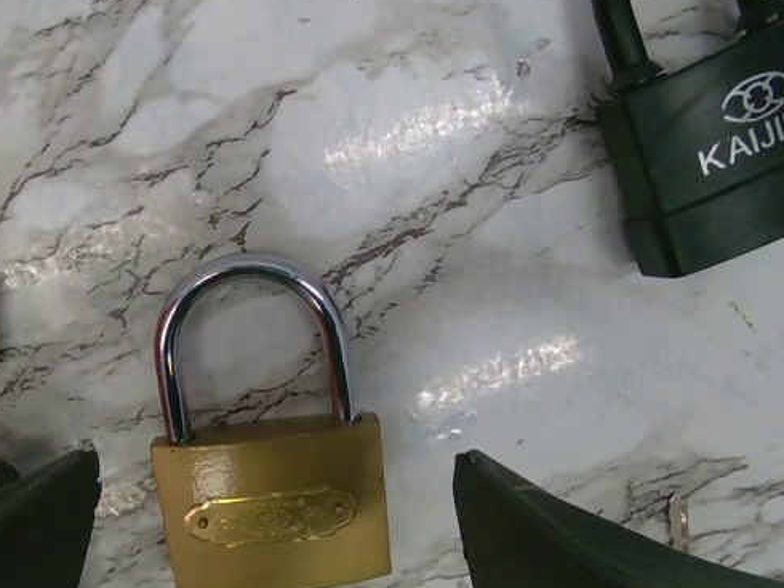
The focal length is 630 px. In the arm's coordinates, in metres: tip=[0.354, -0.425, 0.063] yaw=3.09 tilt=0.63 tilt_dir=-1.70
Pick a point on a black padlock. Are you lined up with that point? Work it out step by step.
Black padlock: at (708, 141)
Where the gripper would land, going straight down: (273, 419)
Error right in the picture: about 0.105 m
Error up in the picture: about 0.074 m
Picture right, in the arm's axes = (cos(yaw), sin(yaw)) = (cos(3.09), sin(3.09)) = (-0.999, 0.052)
Picture up, in the arm's axes = (-sin(yaw), cos(yaw)) = (-0.052, -0.999)
Move = error right * picture right + error up * picture up = 0.105 * (-0.999, 0.052) + 0.074 * (-0.052, -0.999) = (-0.109, -0.068) m
New position = tip + move = (0.354, -0.425) + (-0.109, -0.068) = (0.245, -0.493) m
Length of the move = sqrt((-0.109)^2 + (-0.068)^2) = 0.128 m
Lined up (within 0.02 m)? 0.128 >= 0.02, so no
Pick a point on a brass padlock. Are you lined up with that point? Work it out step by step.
Brass padlock: at (274, 503)
Where the gripper would land, going straight down: (273, 419)
Error right in the picture: about 0.000 m
Error up in the picture: about -0.023 m
Picture right, in the arm's axes = (cos(yaw), sin(yaw)) = (cos(3.09), sin(3.09)) = (-0.999, 0.052)
Picture up, in the arm's axes = (-sin(yaw), cos(yaw)) = (-0.052, -0.999)
Move = error right * picture right + error up * picture up = 0.000 * (-0.999, 0.052) + (-0.023) * (-0.052, -0.999) = (0.001, 0.023) m
New position = tip + move = (0.354, -0.425) + (0.001, 0.023) = (0.355, -0.402) m
Length of the move = sqrt(0.001^2 + 0.023^2) = 0.023 m
Lined up (within 0.02 m)? 0.023 >= 0.02, so no
